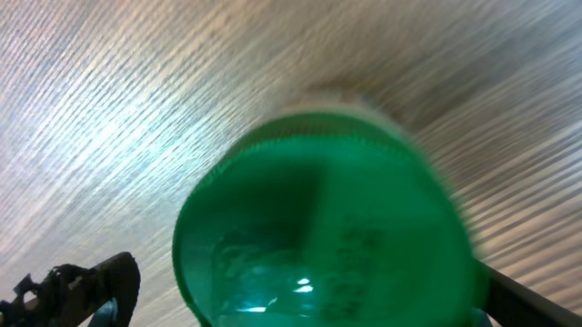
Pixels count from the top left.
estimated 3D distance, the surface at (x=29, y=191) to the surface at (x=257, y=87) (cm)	16
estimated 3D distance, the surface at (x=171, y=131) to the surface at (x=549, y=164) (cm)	18
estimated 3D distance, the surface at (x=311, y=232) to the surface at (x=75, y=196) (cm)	17
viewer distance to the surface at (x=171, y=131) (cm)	15
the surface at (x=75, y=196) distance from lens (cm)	17
